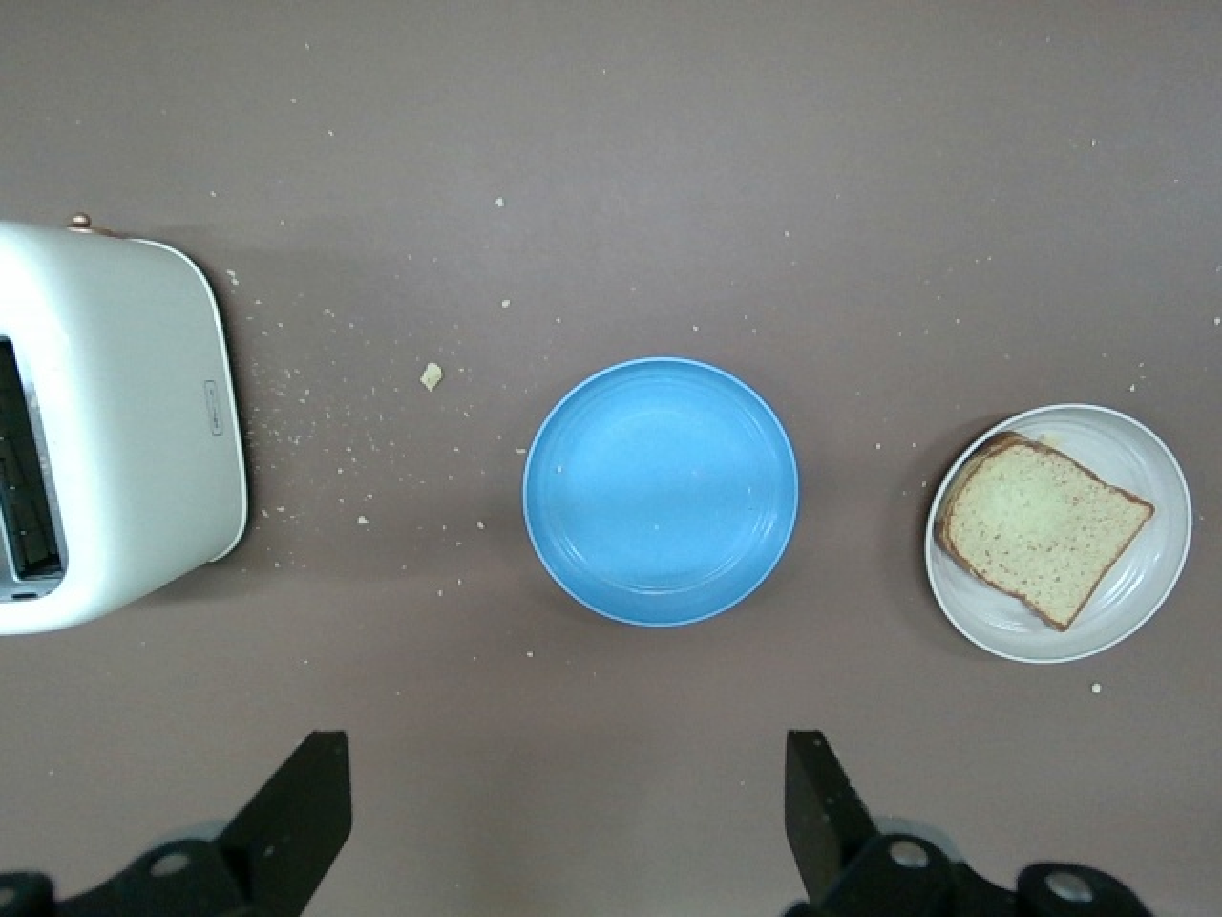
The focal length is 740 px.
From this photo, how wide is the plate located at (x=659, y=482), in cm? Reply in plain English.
The true width of the plate located at (x=659, y=482) is 19.8cm.

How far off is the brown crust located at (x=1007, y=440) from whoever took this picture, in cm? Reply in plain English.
The z-distance from the camera to the brown crust located at (x=1007, y=440) is 53.4cm.

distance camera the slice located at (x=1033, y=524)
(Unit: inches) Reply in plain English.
The depth of the slice located at (x=1033, y=524) is 21.4in.

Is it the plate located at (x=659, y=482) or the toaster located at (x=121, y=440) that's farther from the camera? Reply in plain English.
From the camera's viewpoint, the farther of the plate located at (x=659, y=482) and the toaster located at (x=121, y=440) is the plate.

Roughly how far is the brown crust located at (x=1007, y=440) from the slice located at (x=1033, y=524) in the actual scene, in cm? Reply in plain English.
The segment joining the brown crust located at (x=1007, y=440) and the slice located at (x=1033, y=524) has a length of 6.7cm.

